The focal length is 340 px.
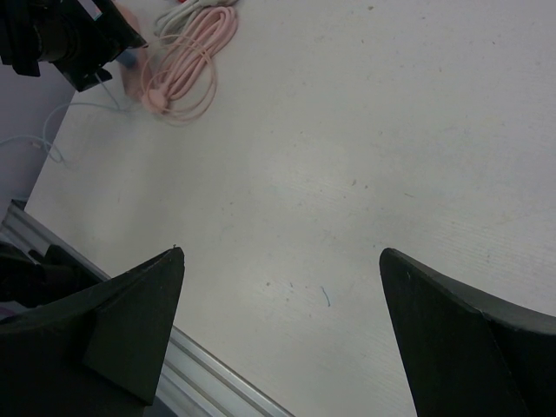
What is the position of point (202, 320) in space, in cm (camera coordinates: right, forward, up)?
(-10.9, 45.4, -14.1)

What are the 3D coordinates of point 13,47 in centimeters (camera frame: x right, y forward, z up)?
(-30.4, 37.9, 18.7)

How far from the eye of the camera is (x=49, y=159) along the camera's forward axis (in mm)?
692

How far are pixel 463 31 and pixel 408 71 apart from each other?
0.227ft

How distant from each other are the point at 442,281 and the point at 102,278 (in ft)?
1.87

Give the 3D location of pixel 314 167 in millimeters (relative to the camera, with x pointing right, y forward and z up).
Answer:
(36, 425, 58)

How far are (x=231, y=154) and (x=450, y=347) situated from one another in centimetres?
43.3

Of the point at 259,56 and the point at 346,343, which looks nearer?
the point at 346,343

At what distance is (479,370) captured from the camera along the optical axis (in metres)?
0.07

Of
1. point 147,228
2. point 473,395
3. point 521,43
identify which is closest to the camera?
point 473,395

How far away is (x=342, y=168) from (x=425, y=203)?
0.338ft

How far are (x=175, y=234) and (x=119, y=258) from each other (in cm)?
12.1

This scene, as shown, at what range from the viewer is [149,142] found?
0.57m

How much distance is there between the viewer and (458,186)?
349 mm

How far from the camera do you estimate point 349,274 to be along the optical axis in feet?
1.25

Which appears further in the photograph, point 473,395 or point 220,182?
point 220,182

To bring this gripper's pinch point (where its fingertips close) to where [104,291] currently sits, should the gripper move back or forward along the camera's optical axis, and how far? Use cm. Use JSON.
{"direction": "back", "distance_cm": 5.5}

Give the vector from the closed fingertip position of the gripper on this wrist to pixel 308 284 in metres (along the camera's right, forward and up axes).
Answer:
(0.029, 0.249, -0.064)

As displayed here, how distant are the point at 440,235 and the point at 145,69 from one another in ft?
1.78

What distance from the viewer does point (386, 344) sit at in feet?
1.15

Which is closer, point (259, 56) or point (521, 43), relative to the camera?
point (521, 43)

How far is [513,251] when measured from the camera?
1.041 ft

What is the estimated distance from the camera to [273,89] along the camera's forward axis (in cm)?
47.6

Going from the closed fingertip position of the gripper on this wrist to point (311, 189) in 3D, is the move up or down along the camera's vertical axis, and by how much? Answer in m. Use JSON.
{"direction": "up", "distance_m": 0.048}

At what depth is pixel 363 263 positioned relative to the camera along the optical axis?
0.38 m

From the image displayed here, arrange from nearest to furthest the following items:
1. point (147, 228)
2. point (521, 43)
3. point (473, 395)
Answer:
point (473, 395), point (521, 43), point (147, 228)

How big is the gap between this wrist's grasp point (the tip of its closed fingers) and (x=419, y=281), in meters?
0.06
